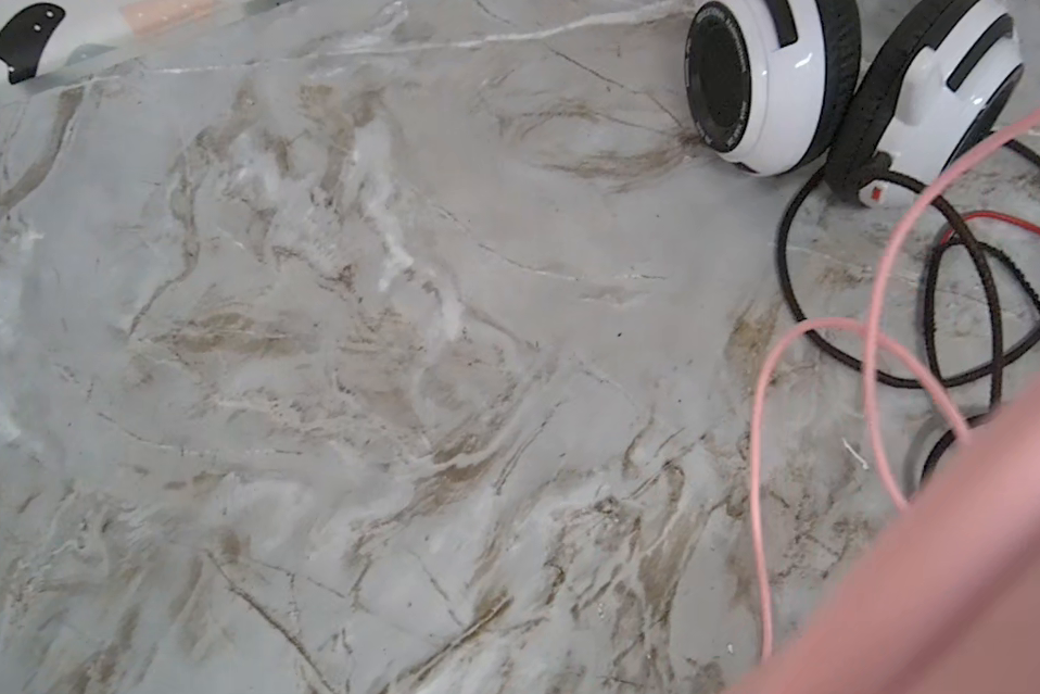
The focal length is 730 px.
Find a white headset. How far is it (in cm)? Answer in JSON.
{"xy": [783, 102], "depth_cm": 34.5}
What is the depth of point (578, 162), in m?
0.415
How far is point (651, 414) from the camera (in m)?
0.362
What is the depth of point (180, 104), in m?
0.422
